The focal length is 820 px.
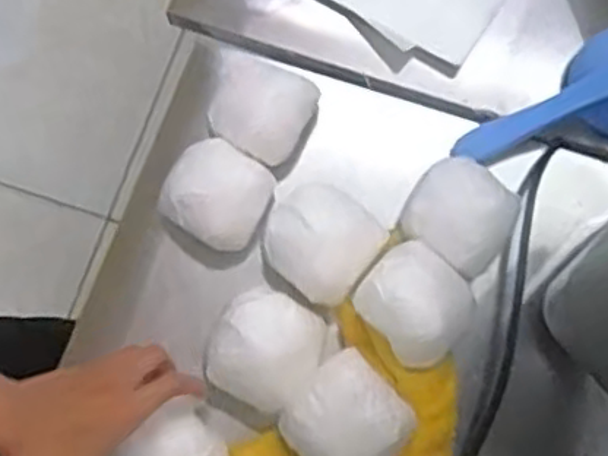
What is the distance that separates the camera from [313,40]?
755 millimetres

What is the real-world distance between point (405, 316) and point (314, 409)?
0.310 ft

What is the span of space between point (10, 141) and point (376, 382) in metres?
1.241

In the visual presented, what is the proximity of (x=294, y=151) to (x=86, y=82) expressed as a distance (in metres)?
1.102

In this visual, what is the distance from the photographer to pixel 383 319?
62.9cm

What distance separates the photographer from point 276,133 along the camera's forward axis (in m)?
0.681

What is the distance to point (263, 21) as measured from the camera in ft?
2.497

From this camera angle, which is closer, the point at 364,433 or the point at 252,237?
the point at 364,433

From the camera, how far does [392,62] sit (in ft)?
2.428

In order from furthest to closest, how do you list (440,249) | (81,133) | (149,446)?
(81,133), (440,249), (149,446)

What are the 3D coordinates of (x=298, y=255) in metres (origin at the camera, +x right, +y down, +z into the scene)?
(-0.005, 0.019, 0.639)

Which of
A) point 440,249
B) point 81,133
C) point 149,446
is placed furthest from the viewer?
point 81,133

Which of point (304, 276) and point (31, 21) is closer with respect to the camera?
point (304, 276)

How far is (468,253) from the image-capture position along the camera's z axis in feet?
2.173

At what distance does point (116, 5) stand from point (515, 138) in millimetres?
1232

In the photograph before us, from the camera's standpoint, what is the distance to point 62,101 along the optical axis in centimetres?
166.8

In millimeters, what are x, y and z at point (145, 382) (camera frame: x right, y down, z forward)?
(-111, 105, 586)

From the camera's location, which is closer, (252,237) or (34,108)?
(252,237)

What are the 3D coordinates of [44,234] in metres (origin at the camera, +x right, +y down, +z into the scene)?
(-0.525, 0.010, 1.643)

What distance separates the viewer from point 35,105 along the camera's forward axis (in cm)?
166.2

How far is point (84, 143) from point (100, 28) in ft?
0.854

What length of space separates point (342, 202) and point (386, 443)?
0.183 meters

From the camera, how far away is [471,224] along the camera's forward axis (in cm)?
66.3
